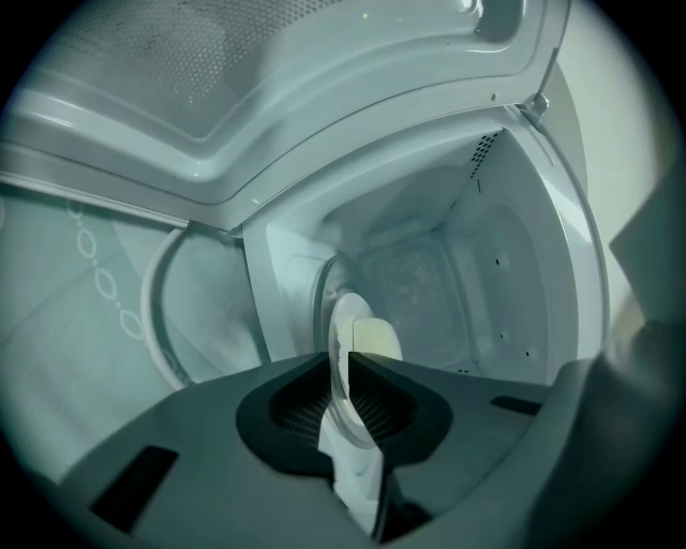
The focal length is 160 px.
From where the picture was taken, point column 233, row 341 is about 10.7 cm away.
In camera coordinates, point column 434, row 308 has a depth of 28.2 cm.
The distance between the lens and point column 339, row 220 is 16.2 cm.
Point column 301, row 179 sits 8.7 cm from the camera.
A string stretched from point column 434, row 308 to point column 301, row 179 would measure 30.5 cm.
